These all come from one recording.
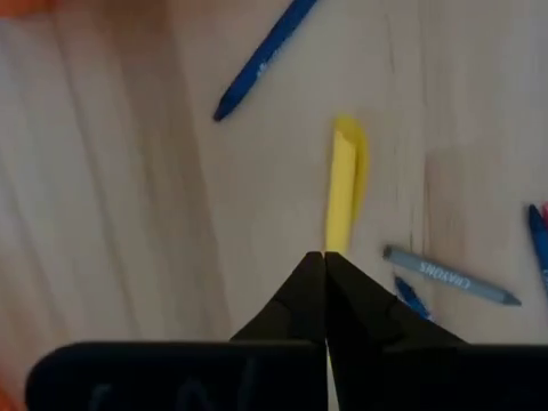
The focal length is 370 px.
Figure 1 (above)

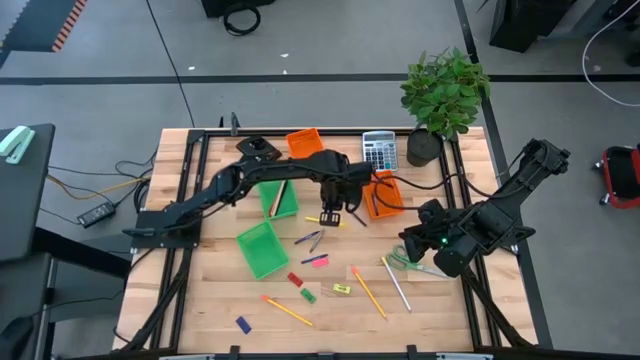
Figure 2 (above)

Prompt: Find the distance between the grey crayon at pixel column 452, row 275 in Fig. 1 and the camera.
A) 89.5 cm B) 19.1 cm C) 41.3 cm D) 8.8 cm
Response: B)

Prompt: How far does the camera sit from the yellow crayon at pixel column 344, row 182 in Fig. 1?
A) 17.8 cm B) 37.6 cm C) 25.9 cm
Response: A)

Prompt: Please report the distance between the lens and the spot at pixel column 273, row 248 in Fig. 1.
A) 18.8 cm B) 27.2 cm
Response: A)

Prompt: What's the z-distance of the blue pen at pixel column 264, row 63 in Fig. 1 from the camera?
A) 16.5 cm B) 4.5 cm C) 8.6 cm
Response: A)

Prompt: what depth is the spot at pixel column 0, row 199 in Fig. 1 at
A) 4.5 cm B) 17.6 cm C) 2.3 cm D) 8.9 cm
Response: B)

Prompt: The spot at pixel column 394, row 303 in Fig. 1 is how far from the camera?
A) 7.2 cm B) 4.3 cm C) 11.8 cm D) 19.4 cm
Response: A)

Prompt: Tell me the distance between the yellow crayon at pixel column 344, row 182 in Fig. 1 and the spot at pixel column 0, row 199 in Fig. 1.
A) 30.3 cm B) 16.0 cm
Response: B)

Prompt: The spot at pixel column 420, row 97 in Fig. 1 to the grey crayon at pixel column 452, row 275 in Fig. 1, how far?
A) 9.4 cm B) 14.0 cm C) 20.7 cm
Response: A)

